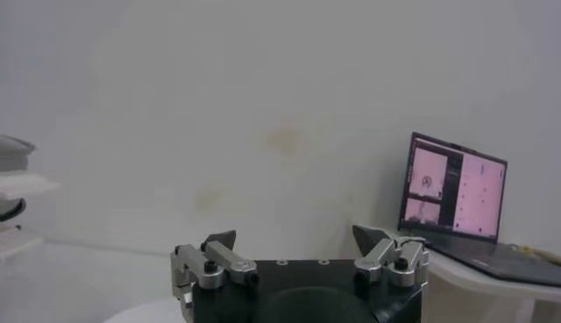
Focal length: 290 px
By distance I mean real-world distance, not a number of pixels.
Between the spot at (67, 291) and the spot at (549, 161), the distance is 1367 mm.
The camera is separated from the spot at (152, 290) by 497 mm.
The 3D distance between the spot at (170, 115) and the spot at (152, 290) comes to 383 mm.
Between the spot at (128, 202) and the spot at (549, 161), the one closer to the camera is the spot at (128, 202).
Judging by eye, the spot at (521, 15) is 924 mm from the camera.
